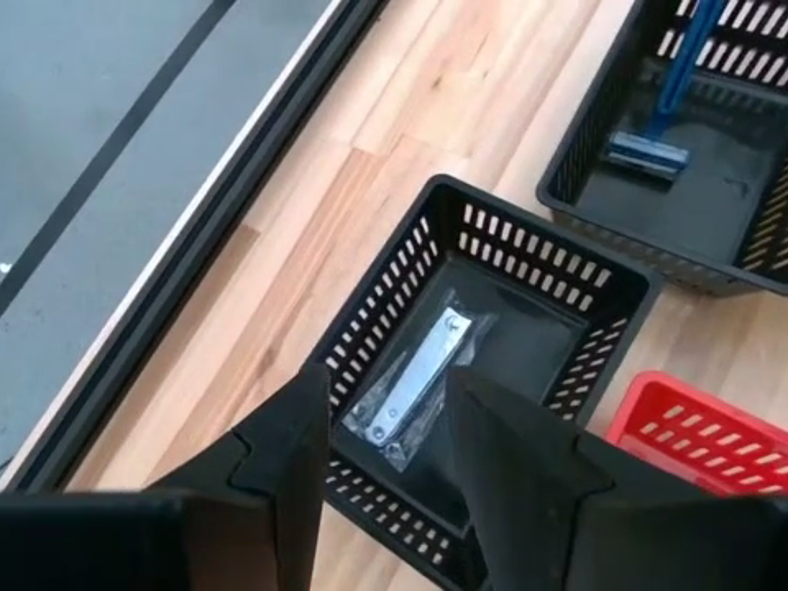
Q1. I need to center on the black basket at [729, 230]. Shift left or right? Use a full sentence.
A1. Compared with the jaws, the black basket at [729, 230] is off to the right.

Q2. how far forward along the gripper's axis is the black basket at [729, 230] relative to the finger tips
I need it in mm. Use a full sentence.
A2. Looking down the gripper's axis, the fingertips are behind the black basket at [729, 230] by 175 millimetres.

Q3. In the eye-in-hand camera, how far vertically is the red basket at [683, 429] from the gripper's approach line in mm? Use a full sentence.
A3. Viewed through the wrist-mounted camera, the red basket at [683, 429] is displaced vertically from the gripper's boresight by 72 millimetres down.

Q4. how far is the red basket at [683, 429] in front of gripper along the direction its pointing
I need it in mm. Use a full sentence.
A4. The axial distance from the jaws to the red basket at [683, 429] is 95 millimetres.

